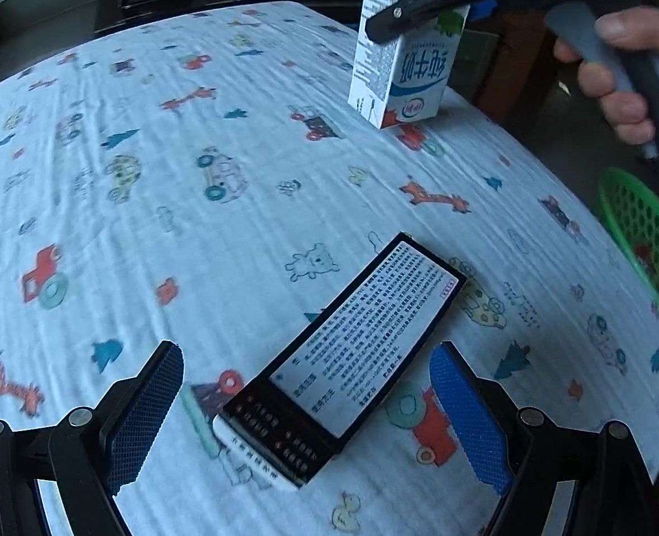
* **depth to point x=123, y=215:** 18.1 centimetres
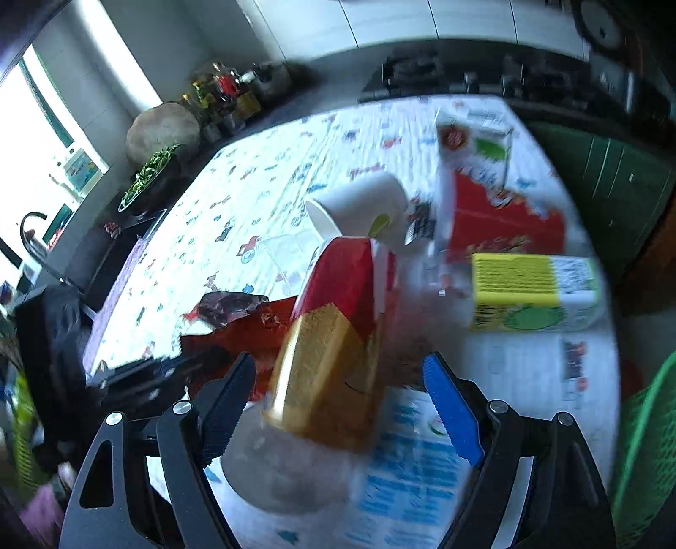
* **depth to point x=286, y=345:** 15.3 centimetres
